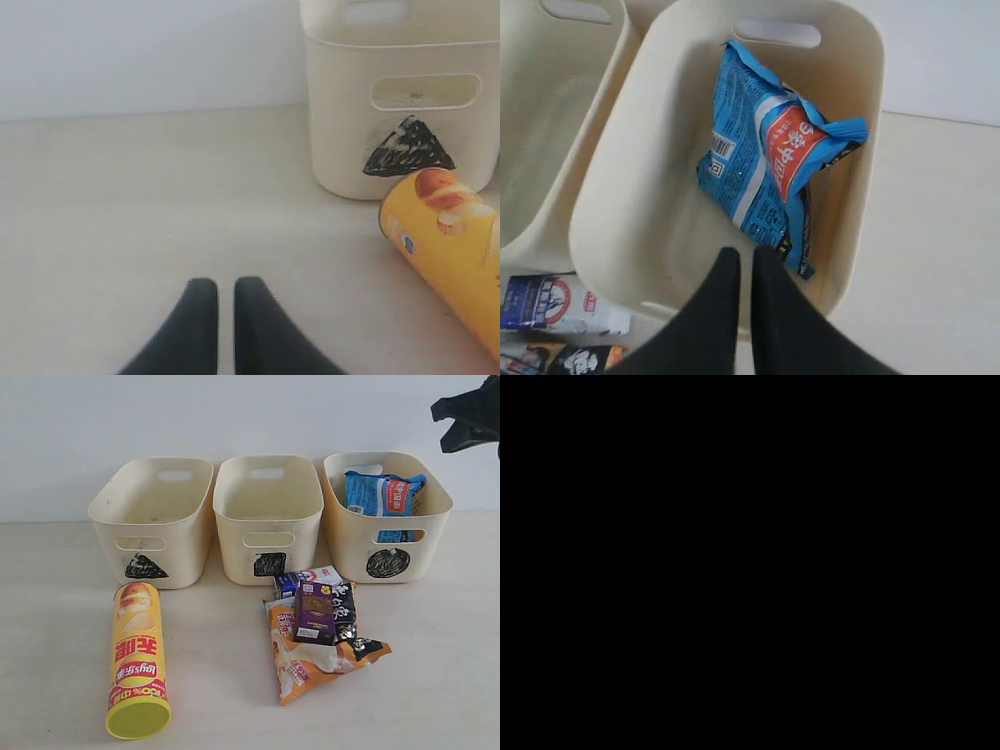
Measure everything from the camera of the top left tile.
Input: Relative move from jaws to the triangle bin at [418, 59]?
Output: Right 0.136 metres; up 0.022 metres; forward 0.304 metres.
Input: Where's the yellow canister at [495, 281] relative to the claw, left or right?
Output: Right.
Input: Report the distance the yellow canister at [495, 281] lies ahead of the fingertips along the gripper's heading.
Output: 0.169 metres.
